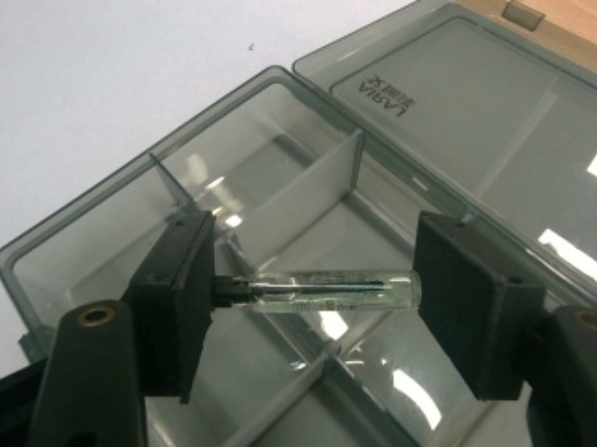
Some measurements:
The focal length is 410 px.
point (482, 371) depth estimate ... 0.072 meters
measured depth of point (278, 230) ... 0.158 meters
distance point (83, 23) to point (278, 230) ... 0.205 meters
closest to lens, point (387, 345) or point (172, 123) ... point (387, 345)
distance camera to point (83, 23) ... 0.249 meters
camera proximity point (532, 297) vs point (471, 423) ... point (532, 297)
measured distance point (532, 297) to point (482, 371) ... 0.016 meters
